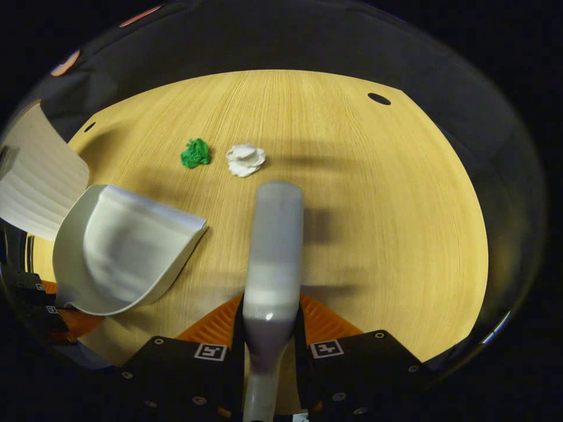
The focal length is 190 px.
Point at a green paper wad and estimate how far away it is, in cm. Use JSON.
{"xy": [194, 153], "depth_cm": 21.6}
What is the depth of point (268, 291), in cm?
11.2
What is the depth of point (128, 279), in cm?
17.3
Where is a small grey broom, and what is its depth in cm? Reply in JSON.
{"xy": [275, 246], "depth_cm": 12.4}
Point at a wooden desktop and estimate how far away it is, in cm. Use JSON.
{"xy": [383, 205], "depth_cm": 19.5}
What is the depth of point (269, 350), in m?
0.104
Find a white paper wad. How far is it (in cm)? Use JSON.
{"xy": [245, 159], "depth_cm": 19.5}
